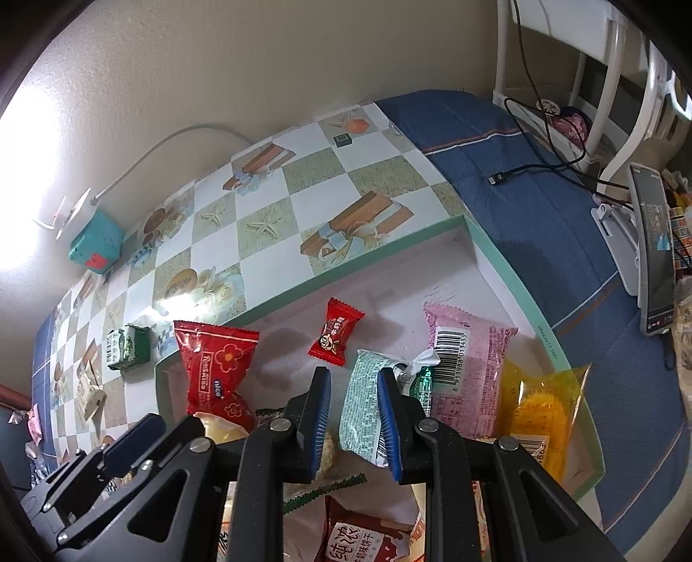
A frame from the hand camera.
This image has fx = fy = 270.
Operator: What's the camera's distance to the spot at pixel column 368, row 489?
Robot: The depth is 14.7 cm.
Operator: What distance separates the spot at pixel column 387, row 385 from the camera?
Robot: Roughly 9.9 cm.
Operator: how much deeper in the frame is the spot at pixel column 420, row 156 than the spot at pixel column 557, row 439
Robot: Approximately 15.5 cm.
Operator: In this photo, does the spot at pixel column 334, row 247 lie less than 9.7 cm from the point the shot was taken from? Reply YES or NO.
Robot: NO
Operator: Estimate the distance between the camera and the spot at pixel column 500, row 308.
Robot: About 17.9 cm.
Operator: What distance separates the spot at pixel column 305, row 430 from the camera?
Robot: Roughly 7.7 cm from the viewpoint.
